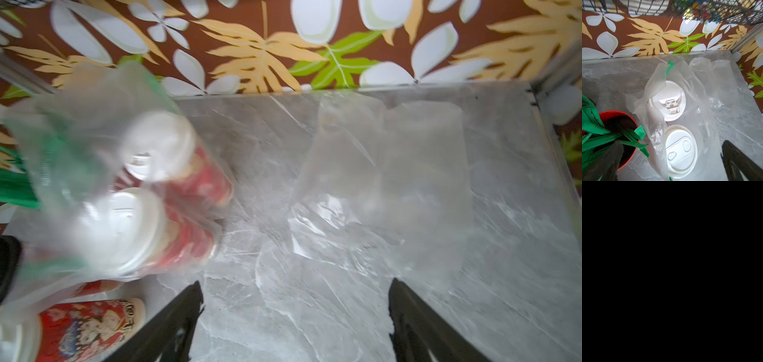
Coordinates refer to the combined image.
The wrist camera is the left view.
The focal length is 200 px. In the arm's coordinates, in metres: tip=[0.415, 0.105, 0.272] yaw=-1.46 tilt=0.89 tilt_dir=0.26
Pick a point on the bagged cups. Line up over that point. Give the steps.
Bagged cups: pixel (151, 193)
Where the gripper would land: (319, 282)
Gap right in the image ≈ -0.179 m
Gap up in the image ≈ 0.088 m
Image right, in the arm's axes = (cos(yaw), sin(yaw)) = (cos(-1.46), sin(-1.46)) = (0.111, -0.994)
Image up, in the arm's axes = (-sin(yaw), cos(yaw)) = (0.994, 0.111)
Move = gap right * image right + gap up * image up = -0.179 * (0.111, -0.994) + 0.088 * (0.994, 0.111) = (0.068, 0.188) m
New position = tip + move = (0.415, 0.105) + (0.068, 0.188) = (0.483, 0.293) m
Length of the move = sqrt(0.068^2 + 0.188^2) = 0.200 m
Lined up to begin with (within 0.02 m)? 0.200 >= 0.02, so no
